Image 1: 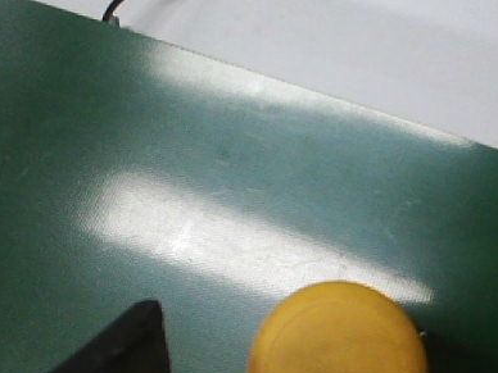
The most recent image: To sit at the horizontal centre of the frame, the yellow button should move left.
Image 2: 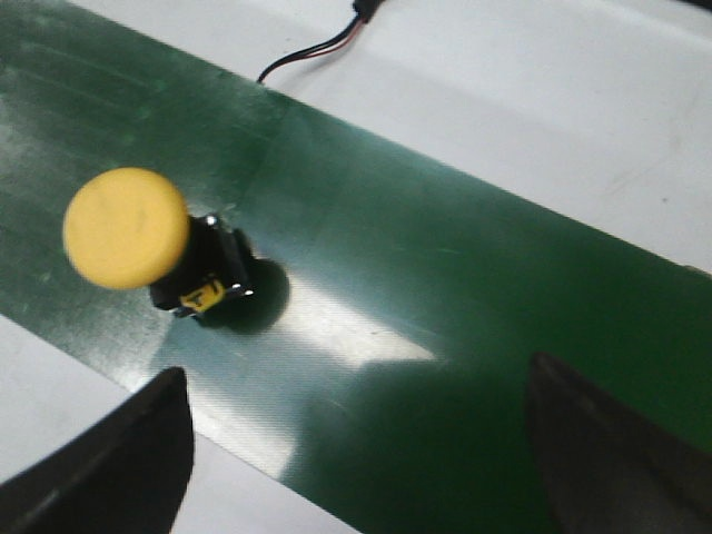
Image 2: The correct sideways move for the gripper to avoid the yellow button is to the right.
